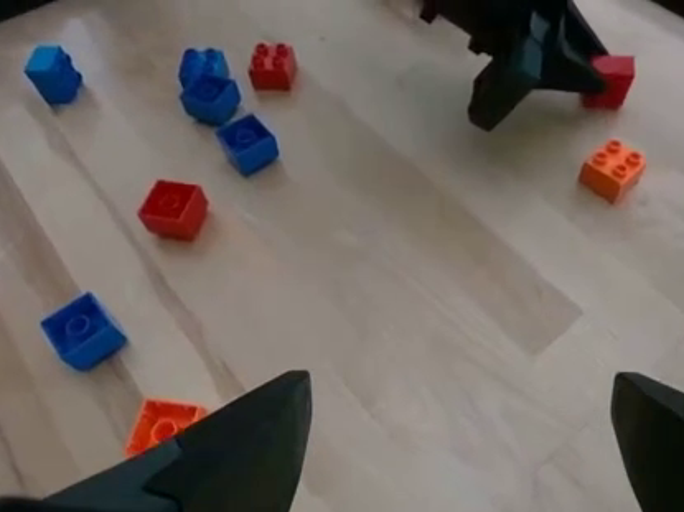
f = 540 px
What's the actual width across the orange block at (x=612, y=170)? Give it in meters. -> around 0.036 metres
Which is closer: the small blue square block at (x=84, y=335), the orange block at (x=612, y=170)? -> the small blue square block
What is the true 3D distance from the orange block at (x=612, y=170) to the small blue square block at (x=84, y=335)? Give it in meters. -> around 0.349 metres
